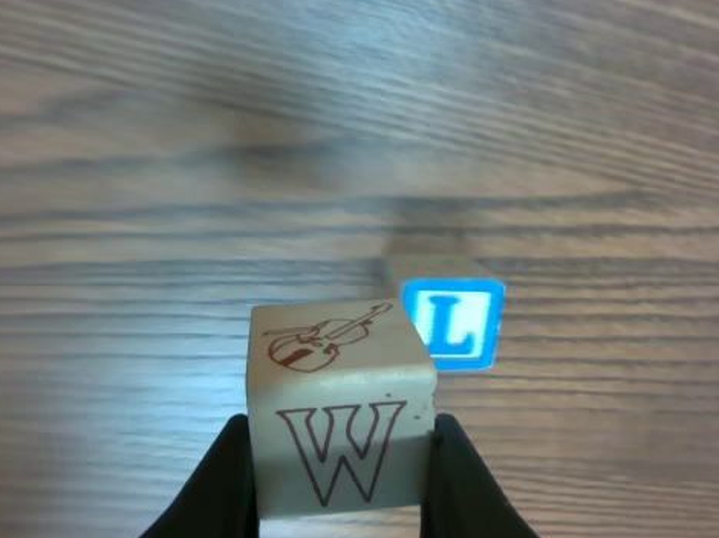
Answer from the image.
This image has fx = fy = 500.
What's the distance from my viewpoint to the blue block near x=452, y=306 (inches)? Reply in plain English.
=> The blue block near x=452, y=306 appears at a camera distance of 5.6 in.
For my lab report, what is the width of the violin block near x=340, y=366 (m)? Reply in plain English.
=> Side to side, the width of the violin block near x=340, y=366 is about 0.028 m.
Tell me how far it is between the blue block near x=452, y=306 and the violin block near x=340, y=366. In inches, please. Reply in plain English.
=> The violin block near x=340, y=366 lies at a distance from the blue block near x=452, y=306 of about 2.9 in.
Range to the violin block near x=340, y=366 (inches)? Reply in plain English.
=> The depth of the violin block near x=340, y=366 is 3.0 in.
